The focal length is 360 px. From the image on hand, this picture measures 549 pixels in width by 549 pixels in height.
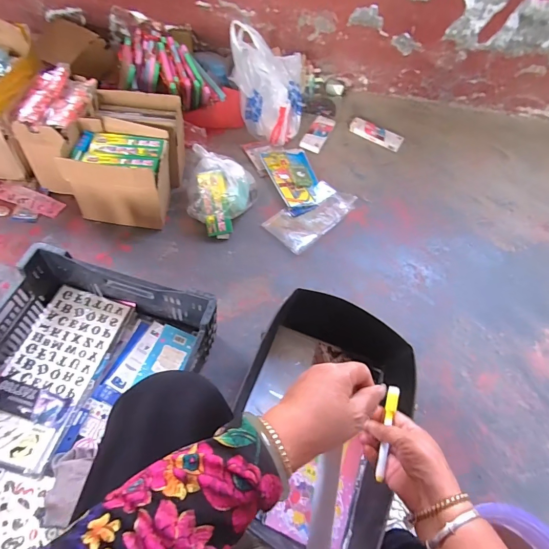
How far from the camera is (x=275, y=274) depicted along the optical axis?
3.360ft

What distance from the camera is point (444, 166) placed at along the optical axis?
1.492 m

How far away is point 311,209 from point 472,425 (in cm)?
76.1

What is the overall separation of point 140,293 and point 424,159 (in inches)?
50.17

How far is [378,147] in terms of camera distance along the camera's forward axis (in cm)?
147.0

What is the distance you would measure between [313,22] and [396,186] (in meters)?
0.746

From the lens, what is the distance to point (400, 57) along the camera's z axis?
156.1 cm

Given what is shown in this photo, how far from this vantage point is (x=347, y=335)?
33.01 inches

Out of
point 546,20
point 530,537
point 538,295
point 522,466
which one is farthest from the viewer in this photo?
point 546,20

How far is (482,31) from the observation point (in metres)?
1.502

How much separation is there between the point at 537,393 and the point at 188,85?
134.6cm

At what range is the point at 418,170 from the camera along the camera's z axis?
1.442 meters

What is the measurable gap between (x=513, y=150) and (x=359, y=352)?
1.382 metres

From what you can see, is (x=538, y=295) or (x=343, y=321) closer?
(x=343, y=321)

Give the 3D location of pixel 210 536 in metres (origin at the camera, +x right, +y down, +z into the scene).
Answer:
(-0.046, 0.189, 0.257)

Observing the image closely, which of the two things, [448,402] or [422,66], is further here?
[422,66]

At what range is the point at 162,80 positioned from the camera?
45.64 inches

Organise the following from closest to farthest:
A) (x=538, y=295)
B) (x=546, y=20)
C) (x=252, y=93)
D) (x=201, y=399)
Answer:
1. (x=201, y=399)
2. (x=538, y=295)
3. (x=252, y=93)
4. (x=546, y=20)

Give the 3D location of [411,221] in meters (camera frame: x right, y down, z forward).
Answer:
(0.484, -0.187, 1.258)

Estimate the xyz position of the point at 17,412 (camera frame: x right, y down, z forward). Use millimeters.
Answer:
(-493, 264, 684)

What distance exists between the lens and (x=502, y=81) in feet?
5.570

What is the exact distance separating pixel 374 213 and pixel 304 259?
0.347m

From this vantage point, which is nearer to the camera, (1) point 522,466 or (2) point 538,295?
(1) point 522,466
